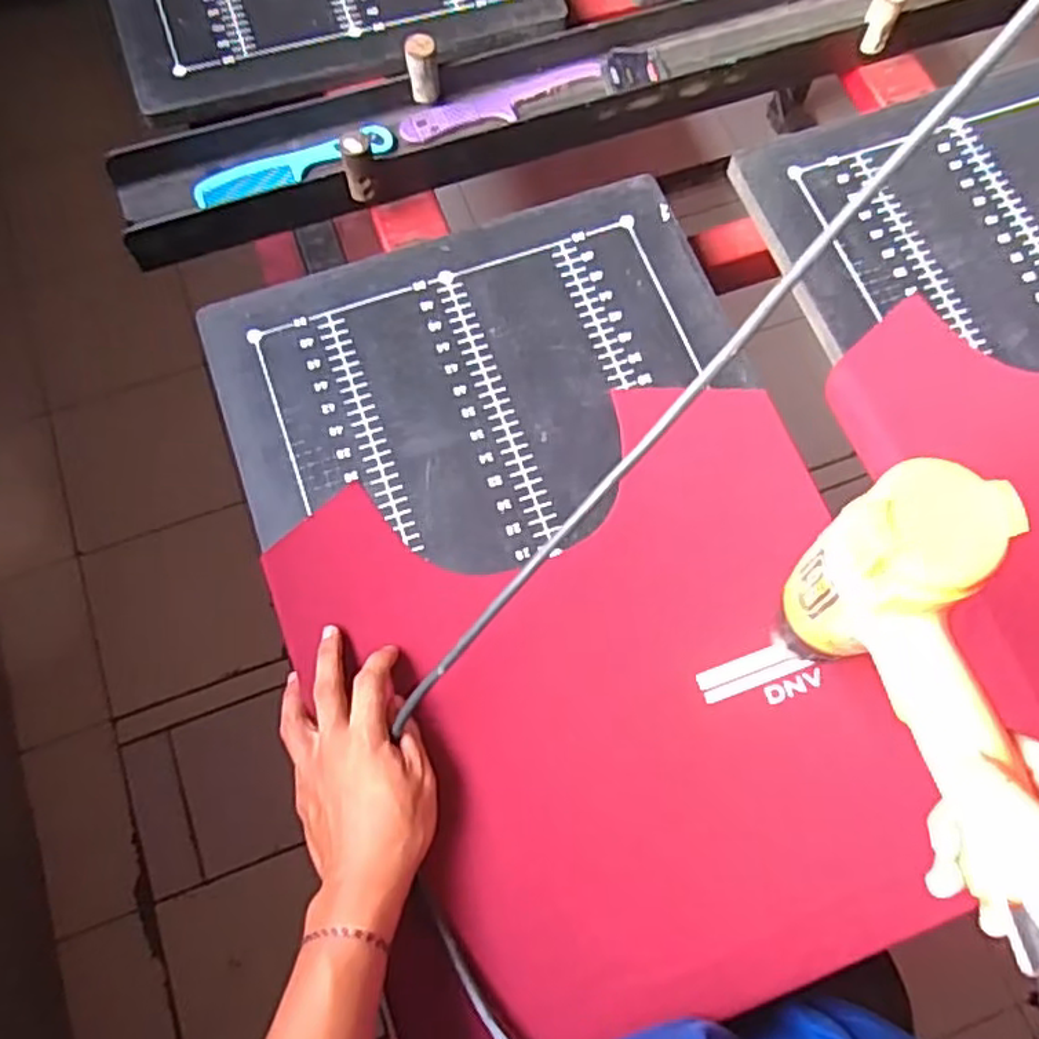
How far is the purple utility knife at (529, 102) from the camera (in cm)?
71.0
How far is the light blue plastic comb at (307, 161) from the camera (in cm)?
67.4
